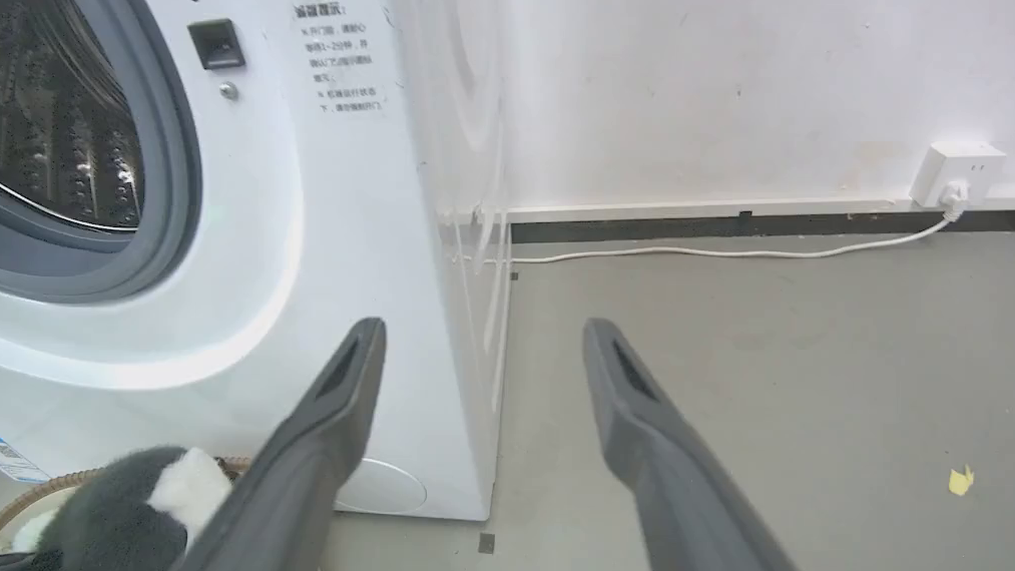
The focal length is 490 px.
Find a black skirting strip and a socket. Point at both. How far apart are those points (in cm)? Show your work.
Black skirting strip: pixel (999, 220), depth ≈ 75.2 cm
Socket: pixel (968, 162), depth ≈ 68.8 cm
Gap across the image ≈ 14.5 cm
Depth gap = 75.2 - 68.8 = 6.4 cm
Straight-line distance = √(gap across the image² + depth gap²) = √(14.5² + 6.4²) = 15.8 cm
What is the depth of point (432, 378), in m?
0.35
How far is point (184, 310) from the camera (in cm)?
36.9
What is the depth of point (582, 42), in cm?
67.5
